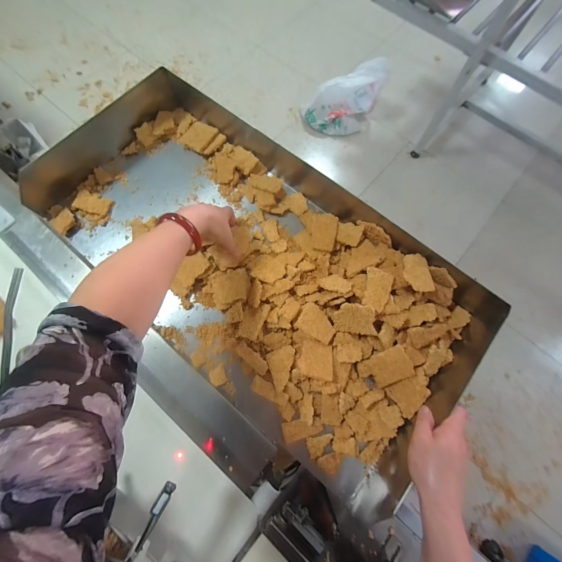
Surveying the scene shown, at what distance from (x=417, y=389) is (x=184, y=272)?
459 mm

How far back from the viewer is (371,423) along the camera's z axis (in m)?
0.451

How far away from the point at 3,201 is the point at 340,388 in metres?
0.786

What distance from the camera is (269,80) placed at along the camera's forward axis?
64.77 inches

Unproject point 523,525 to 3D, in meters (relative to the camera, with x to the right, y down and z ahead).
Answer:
(0.918, 0.925, 1.019)

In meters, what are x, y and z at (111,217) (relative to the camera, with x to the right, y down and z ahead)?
(-0.360, -0.136, 0.572)

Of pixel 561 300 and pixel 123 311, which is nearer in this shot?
pixel 123 311

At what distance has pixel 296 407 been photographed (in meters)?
0.461

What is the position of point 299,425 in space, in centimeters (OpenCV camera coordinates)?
(3.0, 24.1, 44.8)

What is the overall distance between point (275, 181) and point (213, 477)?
54.6 cm

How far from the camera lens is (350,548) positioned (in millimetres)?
404

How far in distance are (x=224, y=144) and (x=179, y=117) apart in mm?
135

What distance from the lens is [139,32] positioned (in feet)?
5.599

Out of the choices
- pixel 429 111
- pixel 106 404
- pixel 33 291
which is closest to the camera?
pixel 106 404

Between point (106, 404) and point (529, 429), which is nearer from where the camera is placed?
point (106, 404)

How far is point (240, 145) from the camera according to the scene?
606 mm

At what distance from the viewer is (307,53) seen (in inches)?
67.75

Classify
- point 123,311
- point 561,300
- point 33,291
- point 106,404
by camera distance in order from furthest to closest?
point 561,300
point 33,291
point 123,311
point 106,404

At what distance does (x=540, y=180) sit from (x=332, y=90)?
1174mm

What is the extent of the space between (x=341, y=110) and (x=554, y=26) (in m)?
0.843

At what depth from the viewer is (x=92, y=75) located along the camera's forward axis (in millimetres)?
1617

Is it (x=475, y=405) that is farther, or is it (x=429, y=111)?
(x=429, y=111)

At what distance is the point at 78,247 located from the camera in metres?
0.551
